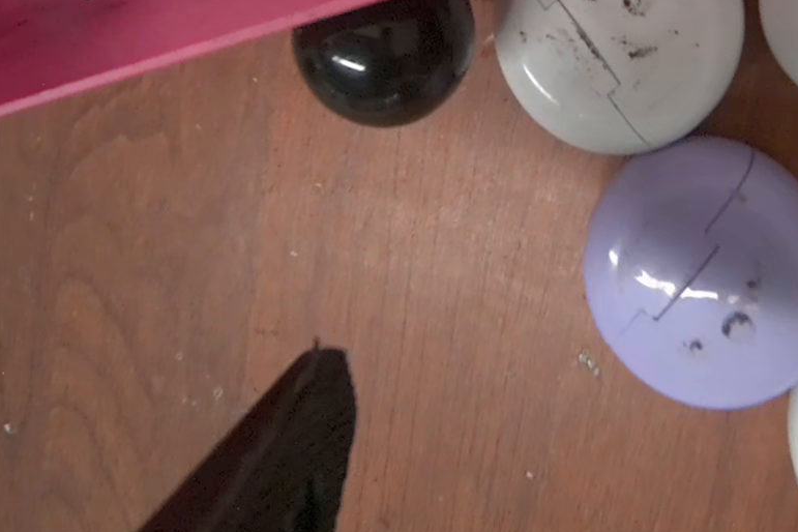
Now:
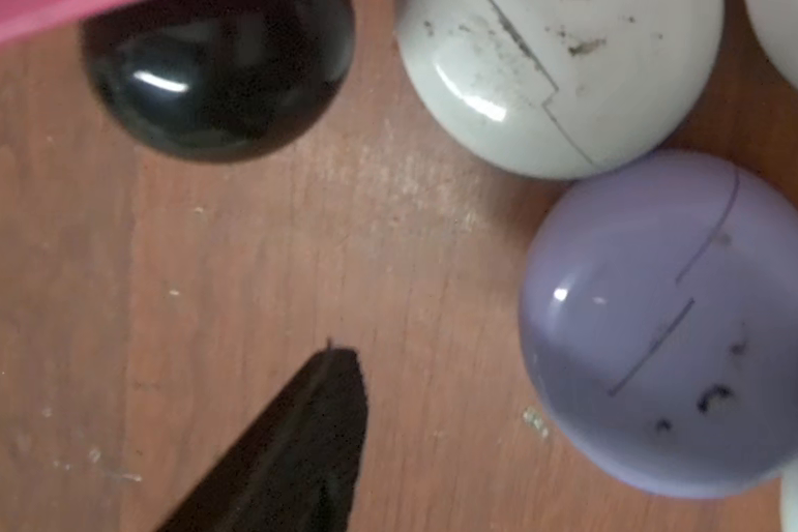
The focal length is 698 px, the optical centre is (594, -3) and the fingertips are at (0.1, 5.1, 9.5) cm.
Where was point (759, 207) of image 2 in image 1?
[770, 178]
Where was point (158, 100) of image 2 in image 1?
[348, 76]
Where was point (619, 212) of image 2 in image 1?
[661, 181]
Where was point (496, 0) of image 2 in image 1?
[575, 16]
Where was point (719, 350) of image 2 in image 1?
[739, 285]
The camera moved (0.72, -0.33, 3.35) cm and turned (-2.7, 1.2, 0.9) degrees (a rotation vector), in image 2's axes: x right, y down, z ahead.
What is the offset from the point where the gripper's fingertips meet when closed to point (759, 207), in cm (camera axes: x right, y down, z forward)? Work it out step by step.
In image 1: (770, 178)
Lens distortion: small
With the camera's turn undone = (770, 178) rotated by (2.7, -1.2, -0.9) degrees = (755, 140)
Parallax in y = 140 - 207 = -67 px
Pixels from centre = 140 - (-3) = 143 px
Depth = (focal length * move down - pixels from centre * move ahead) / parallax = (698 * (-0.33) - 143 * 3.35) / (-67) = (-230.34 - 479.05) / (-67) = -709.39 / (-67) = 10.6 cm
Right of the camera ≈ 2.5 cm
Down from the camera ≈ 3.0 cm
From the fingertips = (right, down, depth) - fingertips = (2.5, 3.0, 10.6) - (0.1, 5.1, 9.5) = (2.4, -2.1, 1.1) cm
Is that point where the fingertips would close? no
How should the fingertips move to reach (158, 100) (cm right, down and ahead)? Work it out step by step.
In image 1: (348, 76)
Lens distortion: small
With the camera's turn undone = (348, 76) rotated by (2.7, -1.2, -0.9) degrees = (334, 47)
Parallax in x = 334 - 158 = 176 px
Pixels from centre = 334 - 594 = -260 px
Depth = (focal length * move right - pixels from centre * move ahead) / parallax = (698 * 0.72 - (-260) * 3.35) / 176 = (502.56 - (-871)) / 176 = 1373.56 / 176 = 7.8 cm
Right of the camera = (x - centre x) * depth / focal length = (158 - 594) * 7.8 / 698 = -4.9 cm
Down from the camera = (y - centre y) * depth / focal length = (100 - (-3)) * 7.8 / 698 = 1.2 cm
From the fingertips = (right, down, depth) - fingertips = (-4.9, 1.2, 7.8) - (0.1, 5.1, 9.5) = (-5.0, -3.9, -1.7) cm
Is that point where the fingertips would close? no
